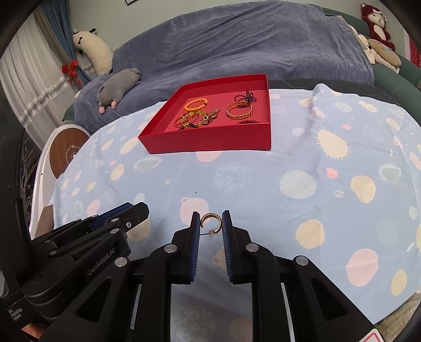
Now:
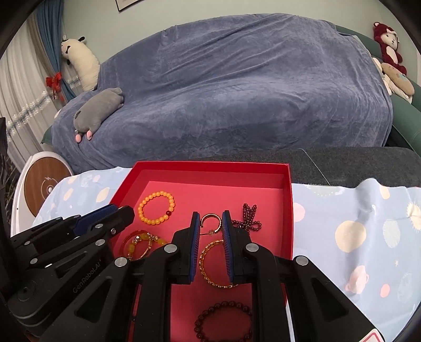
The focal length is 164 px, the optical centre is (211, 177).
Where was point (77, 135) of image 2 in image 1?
[100, 107]
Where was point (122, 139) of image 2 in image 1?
[146, 103]
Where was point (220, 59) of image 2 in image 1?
[223, 40]
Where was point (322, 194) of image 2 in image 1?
[290, 91]
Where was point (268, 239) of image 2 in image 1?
[261, 103]
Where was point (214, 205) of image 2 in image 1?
[230, 97]
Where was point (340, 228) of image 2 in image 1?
[302, 100]
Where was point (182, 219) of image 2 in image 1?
[213, 104]
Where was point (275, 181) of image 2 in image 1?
[261, 84]
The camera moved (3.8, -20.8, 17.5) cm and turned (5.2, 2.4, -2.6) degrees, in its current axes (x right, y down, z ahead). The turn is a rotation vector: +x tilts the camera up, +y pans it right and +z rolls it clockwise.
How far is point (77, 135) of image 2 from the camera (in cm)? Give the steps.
In image 1: (100, 107)
Lens distortion: too large to triangulate
Estimated depth ≈ 80.1 cm
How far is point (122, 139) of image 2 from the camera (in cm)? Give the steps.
In image 1: (146, 103)
Lens distortion: too large to triangulate
Estimated depth ≈ 75.4 cm
